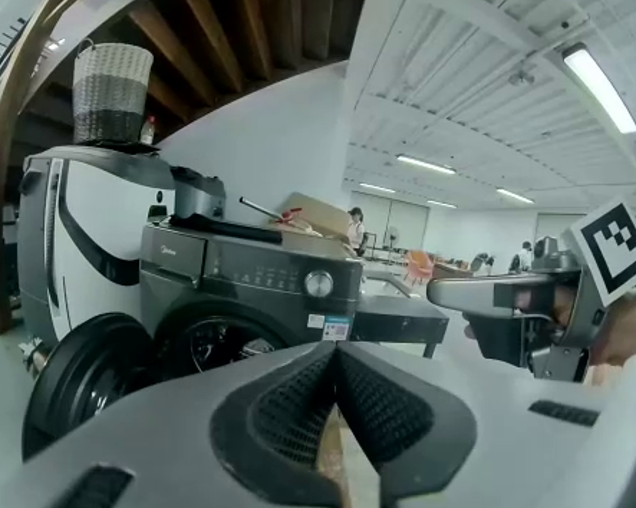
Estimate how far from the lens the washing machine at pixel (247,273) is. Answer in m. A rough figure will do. 0.51 metres
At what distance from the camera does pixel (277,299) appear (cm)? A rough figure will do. 52 centimetres
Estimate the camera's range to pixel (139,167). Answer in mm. 677 millimetres
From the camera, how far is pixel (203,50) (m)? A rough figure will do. 1.01 metres
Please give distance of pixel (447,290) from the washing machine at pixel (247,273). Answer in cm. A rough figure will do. 44 centimetres
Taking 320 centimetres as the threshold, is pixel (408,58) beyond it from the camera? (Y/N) N
